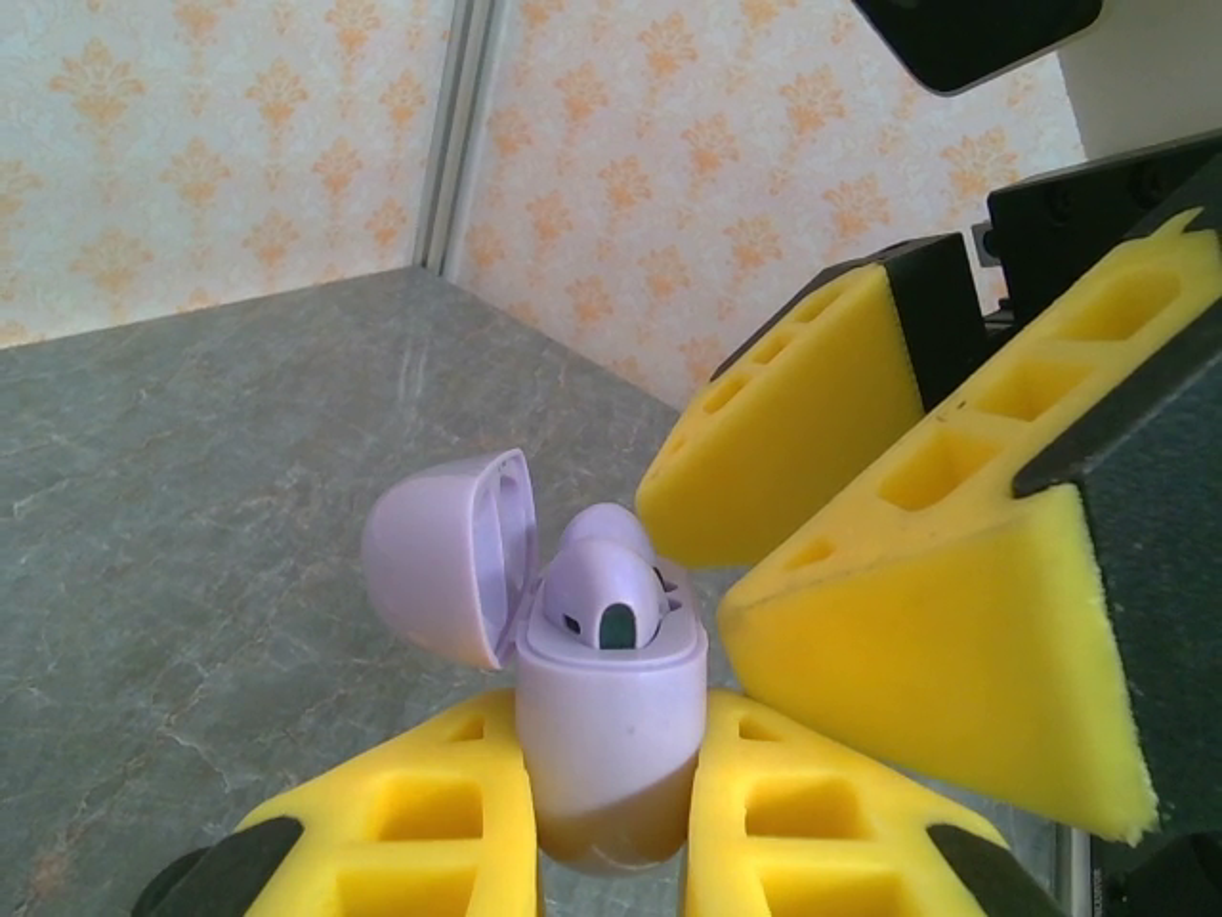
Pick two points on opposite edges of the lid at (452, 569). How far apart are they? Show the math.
Real size ≈ 2.2 cm
Edges: (438, 466), (466, 661)
Size in the image = √((466 - 438)² + (661 - 466)²) = 197 px
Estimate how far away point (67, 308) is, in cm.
54.9
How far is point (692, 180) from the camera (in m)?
0.689
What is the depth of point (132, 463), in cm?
44.8
